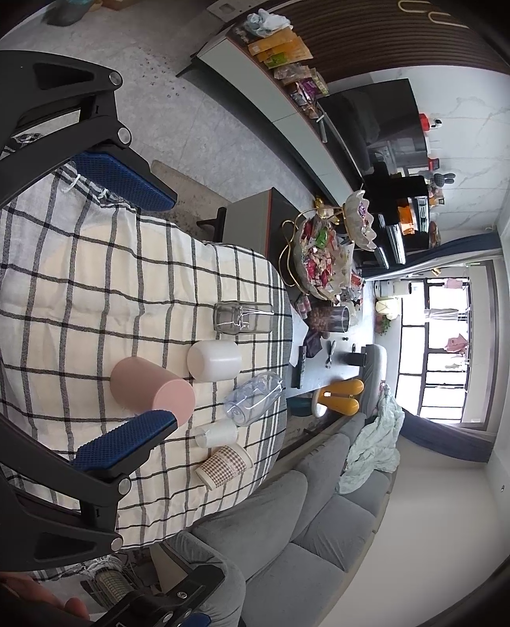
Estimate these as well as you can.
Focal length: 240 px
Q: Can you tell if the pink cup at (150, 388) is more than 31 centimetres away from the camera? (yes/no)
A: no
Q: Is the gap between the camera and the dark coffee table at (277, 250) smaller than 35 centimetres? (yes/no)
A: no
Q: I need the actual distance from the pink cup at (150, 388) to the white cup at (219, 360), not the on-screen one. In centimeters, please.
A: 13.9 centimetres
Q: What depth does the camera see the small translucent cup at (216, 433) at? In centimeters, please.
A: 36.9 centimetres
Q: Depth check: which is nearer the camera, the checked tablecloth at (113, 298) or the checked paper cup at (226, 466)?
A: the checked tablecloth
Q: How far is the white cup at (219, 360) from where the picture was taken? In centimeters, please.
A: 35.1 centimetres
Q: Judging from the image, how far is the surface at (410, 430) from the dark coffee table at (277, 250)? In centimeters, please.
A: 324.1 centimetres
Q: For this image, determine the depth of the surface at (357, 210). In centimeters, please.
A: 56.7 centimetres
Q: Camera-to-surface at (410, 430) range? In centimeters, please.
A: 237.7 centimetres
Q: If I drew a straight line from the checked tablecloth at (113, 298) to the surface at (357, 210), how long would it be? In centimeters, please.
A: 61.6 centimetres
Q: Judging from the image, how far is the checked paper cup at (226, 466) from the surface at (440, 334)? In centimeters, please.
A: 472.6 centimetres
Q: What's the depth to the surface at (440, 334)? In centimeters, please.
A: 334.3 centimetres
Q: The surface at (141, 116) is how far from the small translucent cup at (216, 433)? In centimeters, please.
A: 117.3 centimetres
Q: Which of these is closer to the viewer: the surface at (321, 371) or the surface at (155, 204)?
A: the surface at (155, 204)
